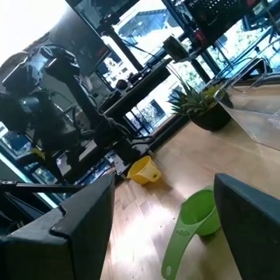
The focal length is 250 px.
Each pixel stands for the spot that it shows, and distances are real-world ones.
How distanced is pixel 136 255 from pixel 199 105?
34.1 centimetres

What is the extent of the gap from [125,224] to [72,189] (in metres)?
0.278

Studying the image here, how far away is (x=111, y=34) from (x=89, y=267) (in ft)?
5.052

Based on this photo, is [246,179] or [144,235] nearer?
[246,179]

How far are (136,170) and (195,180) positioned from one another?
216 mm

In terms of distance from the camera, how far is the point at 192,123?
0.730 m

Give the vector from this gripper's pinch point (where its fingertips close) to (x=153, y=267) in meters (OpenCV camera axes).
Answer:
(0.008, 0.170, 0.262)

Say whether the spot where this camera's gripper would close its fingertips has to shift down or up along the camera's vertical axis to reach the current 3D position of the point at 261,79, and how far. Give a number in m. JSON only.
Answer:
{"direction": "up", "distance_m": 0.172}

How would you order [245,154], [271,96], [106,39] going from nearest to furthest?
[245,154], [271,96], [106,39]

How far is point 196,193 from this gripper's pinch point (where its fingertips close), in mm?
289

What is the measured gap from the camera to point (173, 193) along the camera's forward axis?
499 millimetres

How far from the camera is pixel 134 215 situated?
537 mm

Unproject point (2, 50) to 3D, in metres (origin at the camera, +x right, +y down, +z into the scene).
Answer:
(-0.909, -0.591, 1.663)

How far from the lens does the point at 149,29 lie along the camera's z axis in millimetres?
3301

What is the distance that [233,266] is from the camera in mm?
283

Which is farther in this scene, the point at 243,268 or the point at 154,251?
the point at 154,251

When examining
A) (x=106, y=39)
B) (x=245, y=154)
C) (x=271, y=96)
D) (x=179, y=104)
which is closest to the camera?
(x=245, y=154)

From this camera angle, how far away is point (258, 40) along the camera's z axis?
3.205 meters

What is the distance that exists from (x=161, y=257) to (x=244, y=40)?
135.92 inches

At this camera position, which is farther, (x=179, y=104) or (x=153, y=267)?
(x=179, y=104)

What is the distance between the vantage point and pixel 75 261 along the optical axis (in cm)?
6.1

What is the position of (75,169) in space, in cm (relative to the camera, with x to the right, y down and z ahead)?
(-29.1, 13.4, 113.5)

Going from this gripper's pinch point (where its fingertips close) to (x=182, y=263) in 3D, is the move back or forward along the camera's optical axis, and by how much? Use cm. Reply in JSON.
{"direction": "forward", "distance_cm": 23.0}

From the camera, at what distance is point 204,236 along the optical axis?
34.9 centimetres

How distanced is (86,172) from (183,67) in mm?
2308

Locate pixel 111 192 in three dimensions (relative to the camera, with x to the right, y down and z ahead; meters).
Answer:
(-0.010, 0.019, 0.094)

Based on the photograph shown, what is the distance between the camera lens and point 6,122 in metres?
0.478
